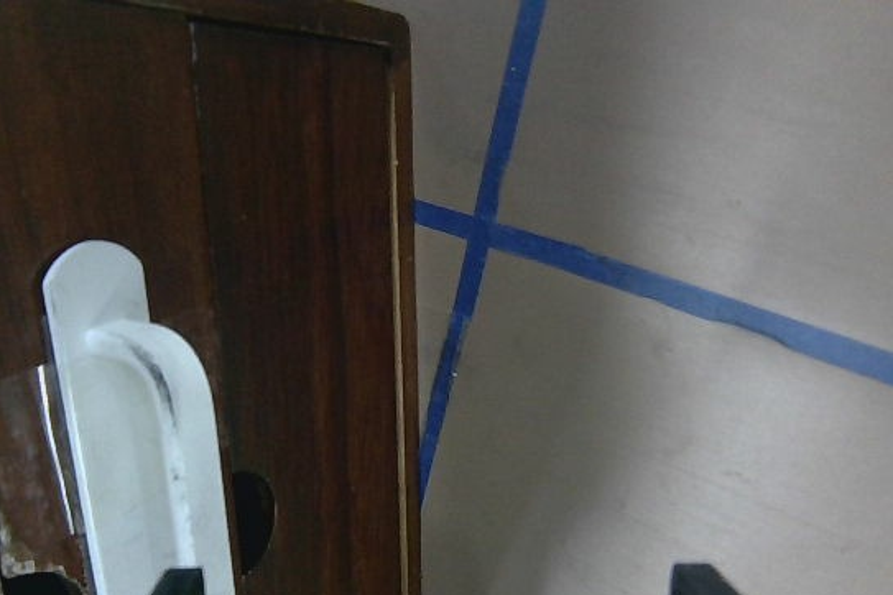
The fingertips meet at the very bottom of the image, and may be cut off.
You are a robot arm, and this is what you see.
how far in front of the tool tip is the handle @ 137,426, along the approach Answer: 53 millimeters.
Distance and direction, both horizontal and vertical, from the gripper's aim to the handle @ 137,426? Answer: Left 79 millimeters, up 18 millimeters.
